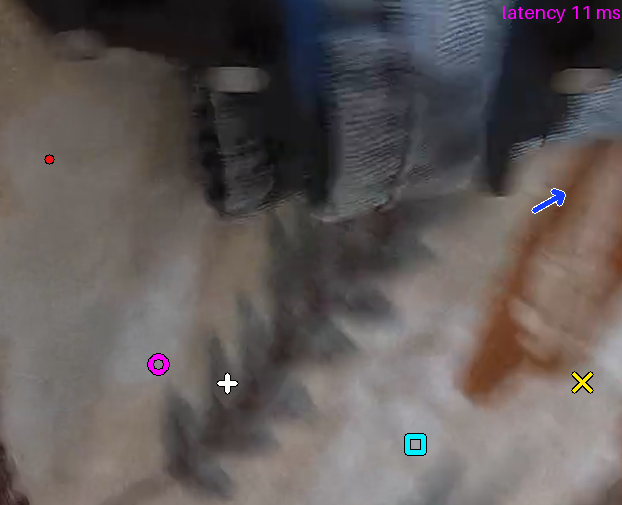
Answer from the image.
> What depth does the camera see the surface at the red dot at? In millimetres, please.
121 mm.
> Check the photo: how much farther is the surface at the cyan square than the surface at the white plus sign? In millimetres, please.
49 mm.
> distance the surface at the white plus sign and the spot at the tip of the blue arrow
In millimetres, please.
151 mm.
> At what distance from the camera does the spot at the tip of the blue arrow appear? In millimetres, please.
203 mm.
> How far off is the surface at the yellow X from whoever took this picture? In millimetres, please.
260 mm.
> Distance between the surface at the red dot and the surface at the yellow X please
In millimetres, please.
272 mm.
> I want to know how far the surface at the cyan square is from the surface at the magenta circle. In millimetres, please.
122 mm.
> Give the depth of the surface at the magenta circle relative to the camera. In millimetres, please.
160 mm.
